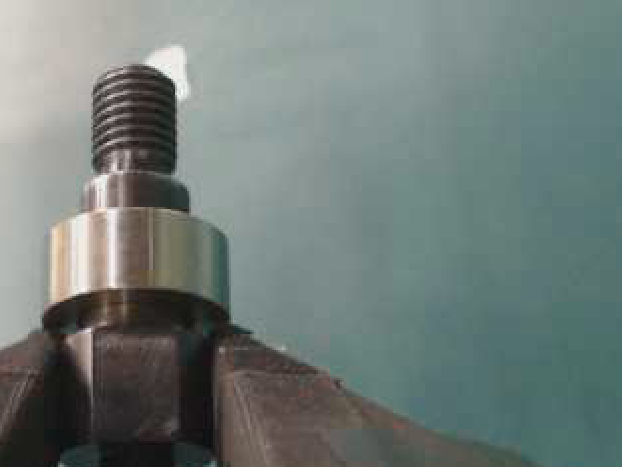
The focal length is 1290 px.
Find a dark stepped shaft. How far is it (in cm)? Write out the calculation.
Position in the image: (136, 122)
Opposite edges: (133, 169), (136, 63)
Apparent size = √((136 - 133)² + (169 - 63)²) = 106 px
True size ≈ 1.3 cm
Distance = focal length × true size / apparent size = 1290 × 1.3 / 106 = 15.8 cm
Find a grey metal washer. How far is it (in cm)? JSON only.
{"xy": [136, 269], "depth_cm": 14.9}
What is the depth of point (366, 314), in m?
0.225
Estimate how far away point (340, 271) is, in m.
0.229
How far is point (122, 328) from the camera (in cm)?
14.5
